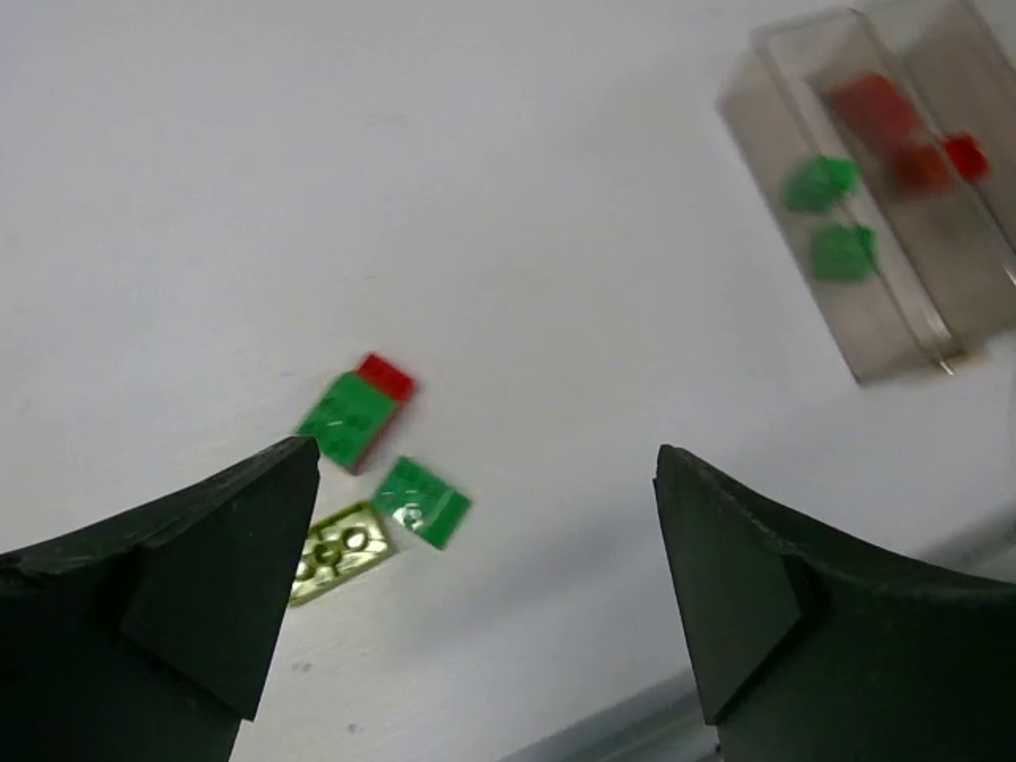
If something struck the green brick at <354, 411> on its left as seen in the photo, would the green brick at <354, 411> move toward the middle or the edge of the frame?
The middle
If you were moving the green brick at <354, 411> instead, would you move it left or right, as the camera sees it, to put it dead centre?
Right
